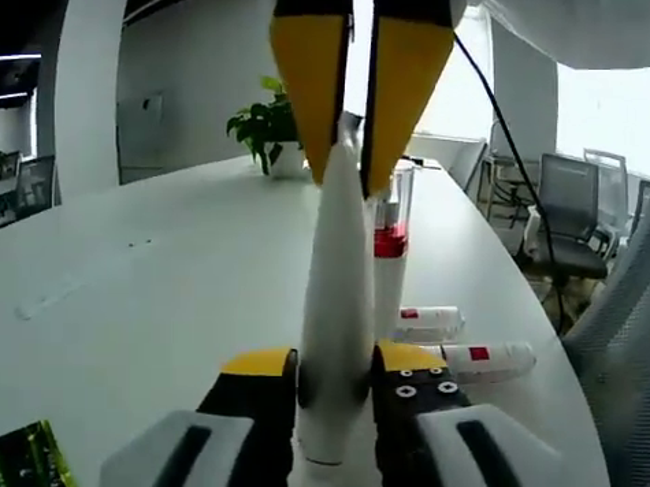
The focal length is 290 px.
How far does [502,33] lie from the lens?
1.580 meters

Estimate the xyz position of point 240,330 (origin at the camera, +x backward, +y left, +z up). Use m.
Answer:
(-0.259, 0.081, -0.084)

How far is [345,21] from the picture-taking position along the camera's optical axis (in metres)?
0.063

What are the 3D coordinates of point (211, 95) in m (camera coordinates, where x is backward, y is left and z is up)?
(-2.455, 1.158, 1.459)

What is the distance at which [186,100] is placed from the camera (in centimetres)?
253.3

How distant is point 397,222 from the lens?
15.5 centimetres

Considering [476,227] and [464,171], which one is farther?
[464,171]

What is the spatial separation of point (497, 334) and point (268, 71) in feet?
8.854

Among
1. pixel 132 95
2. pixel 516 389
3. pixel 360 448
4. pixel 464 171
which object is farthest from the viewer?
pixel 132 95

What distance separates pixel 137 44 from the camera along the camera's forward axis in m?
2.425

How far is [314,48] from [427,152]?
2.366m

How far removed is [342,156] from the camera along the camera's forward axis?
0.237 feet

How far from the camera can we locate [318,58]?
6.2 centimetres

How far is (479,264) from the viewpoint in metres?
0.385

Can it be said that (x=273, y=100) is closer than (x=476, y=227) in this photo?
No

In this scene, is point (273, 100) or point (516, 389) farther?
point (273, 100)

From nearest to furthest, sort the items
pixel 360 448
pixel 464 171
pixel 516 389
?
1. pixel 360 448
2. pixel 516 389
3. pixel 464 171

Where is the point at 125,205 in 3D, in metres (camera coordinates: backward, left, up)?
(-0.638, 0.540, 0.086)

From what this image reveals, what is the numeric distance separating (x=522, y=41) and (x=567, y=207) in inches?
59.20

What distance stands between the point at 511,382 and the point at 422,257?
0.248 m

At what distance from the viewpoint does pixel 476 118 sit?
1990 mm

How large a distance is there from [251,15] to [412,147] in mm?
2029

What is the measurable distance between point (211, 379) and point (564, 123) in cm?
286.2
